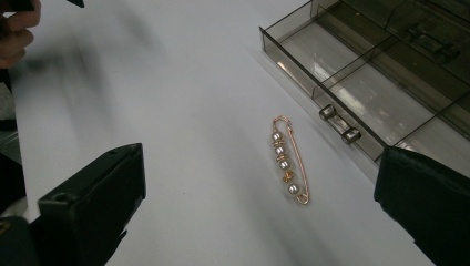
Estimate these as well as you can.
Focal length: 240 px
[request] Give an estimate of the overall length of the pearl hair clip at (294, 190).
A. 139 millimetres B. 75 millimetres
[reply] B. 75 millimetres
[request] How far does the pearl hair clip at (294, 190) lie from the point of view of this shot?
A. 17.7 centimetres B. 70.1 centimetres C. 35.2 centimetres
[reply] A. 17.7 centimetres
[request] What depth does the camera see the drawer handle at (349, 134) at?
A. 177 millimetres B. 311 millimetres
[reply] A. 177 millimetres
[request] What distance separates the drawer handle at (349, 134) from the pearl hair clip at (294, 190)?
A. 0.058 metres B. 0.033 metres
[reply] A. 0.058 metres
